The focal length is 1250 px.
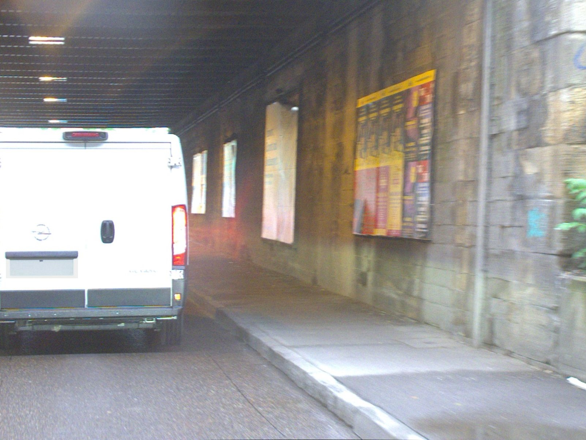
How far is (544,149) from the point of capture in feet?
34.2

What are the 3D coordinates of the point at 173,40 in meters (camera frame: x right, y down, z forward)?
(-2.24, -3.35, 23.59)

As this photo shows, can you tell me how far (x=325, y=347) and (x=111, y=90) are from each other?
22.7 m

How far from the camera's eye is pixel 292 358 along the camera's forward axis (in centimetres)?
1169

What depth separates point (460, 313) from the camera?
12.5 metres

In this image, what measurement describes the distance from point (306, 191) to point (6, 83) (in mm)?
13484

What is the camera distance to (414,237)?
14.3 meters

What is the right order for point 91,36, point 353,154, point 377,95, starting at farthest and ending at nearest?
point 91,36 → point 353,154 → point 377,95

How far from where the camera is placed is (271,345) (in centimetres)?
1280

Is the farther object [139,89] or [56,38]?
[139,89]

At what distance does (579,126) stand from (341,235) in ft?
28.8

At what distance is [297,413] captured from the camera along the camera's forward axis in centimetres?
940

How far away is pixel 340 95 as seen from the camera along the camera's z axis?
61.8 ft

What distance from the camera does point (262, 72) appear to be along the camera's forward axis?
89.8 ft

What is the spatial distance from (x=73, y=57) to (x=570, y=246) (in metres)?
18.1

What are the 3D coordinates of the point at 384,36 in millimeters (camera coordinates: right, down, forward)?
(1170, -2341, 16086)

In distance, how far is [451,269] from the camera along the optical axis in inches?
505

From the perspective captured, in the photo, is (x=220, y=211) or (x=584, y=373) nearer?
(x=584, y=373)

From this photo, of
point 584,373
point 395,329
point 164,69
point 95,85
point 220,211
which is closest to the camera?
point 584,373

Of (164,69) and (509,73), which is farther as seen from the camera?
(164,69)

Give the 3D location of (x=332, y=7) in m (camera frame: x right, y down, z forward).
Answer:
(0.61, -3.28, 19.47)

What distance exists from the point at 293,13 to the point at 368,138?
4.76 metres

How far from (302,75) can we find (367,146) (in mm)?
5450
